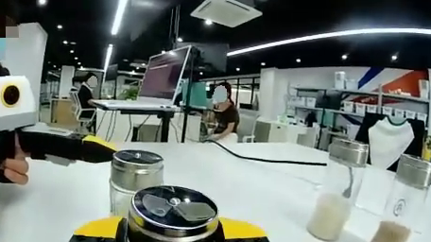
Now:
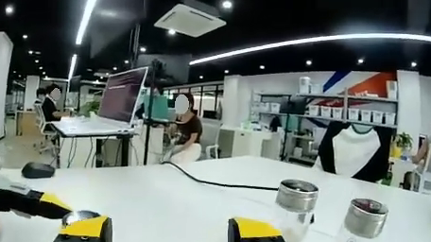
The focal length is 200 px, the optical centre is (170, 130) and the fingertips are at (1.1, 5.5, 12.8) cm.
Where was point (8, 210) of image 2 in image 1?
[44, 157]
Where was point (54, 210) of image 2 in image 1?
[98, 152]
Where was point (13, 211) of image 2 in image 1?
[50, 158]
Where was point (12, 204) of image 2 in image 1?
[50, 149]
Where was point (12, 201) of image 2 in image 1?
[50, 145]
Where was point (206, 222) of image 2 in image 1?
[249, 192]
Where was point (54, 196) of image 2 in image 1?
[98, 139]
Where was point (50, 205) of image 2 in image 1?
[94, 145]
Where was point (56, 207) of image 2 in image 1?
[101, 147]
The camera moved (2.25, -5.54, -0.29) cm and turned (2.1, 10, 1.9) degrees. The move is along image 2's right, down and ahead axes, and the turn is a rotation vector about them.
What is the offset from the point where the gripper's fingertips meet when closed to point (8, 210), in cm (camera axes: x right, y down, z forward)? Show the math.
Match in image 1: (44, 157)
Lens distortion: too large to triangulate
Depth: about 18.0 cm
Right of the camera: about -21.0 cm
Down from the camera: about 10.4 cm
From the fingertips = (right, down, depth) - fingertips = (-21.0, 10.4, 18.0) - (1.1, 5.5, 12.8) = (-22.1, 4.9, 5.2) cm
Between the fingers? no
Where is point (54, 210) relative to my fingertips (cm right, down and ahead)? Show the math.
Match in image 1: (98, 152)
Lens distortion: too large to triangulate
Depth: about 19.1 cm
Right of the camera: about -13.5 cm
Down from the camera: about 9.3 cm
From the fingertips = (right, down, depth) - fingertips = (-13.5, 9.3, 19.1) - (1.1, 5.5, 12.8) = (-14.6, 3.8, 6.3) cm
Between the fingers? no
